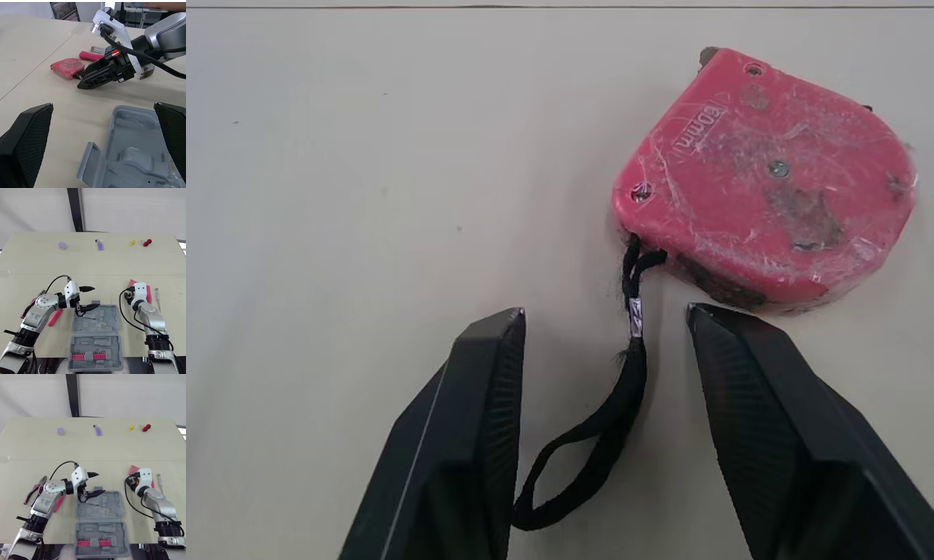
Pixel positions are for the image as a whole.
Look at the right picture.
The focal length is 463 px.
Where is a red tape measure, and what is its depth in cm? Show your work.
Pixel: (764, 175)
Opposite edges: (657, 123), (884, 259)
Apparent span = √((884 - 657)² + (259 - 123)²) = 265 px
Physical span ≈ 5.6 cm
Depth = focal length × physical span / apparent span = 463 × 5.6 / 265 = 9.8 cm
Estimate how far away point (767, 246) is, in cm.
9.3
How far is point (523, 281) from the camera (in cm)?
11.0
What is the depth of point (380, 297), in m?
0.111
